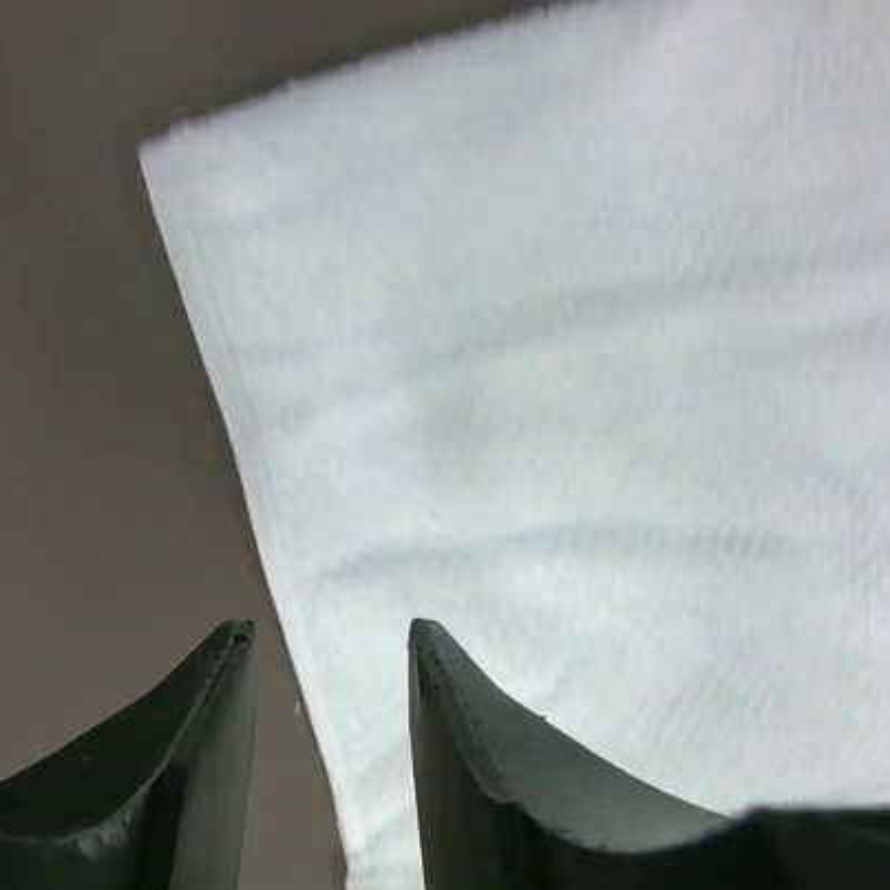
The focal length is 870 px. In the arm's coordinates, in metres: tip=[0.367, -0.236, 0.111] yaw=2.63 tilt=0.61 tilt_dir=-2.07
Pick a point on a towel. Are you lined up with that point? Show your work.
Towel: pixel (604, 314)
Spot straight below the gripper: (335, 515)
Error right in the picture ≈ 0.069 m
Error up in the picture ≈ 0.053 m
Picture right, in the arm's axes = (cos(yaw), sin(yaw)) = (cos(2.63), sin(2.63)) = (-0.872, 0.490)
Picture up, in the arm's axes = (-sin(yaw), cos(yaw)) = (-0.490, -0.872)
Move = error right * picture right + error up * picture up = 0.069 * (-0.872, 0.490) + 0.053 * (-0.490, -0.872) = (-0.086, -0.012) m
Target = tip + move = (0.367, -0.236) + (-0.086, -0.012) = (0.281, -0.248) m
Distance to move = sqrt((-0.086)^2 + (-0.012)^2) = 0.087 m
Lined up (within 0.02 m)? 0.087 >= 0.02, so no
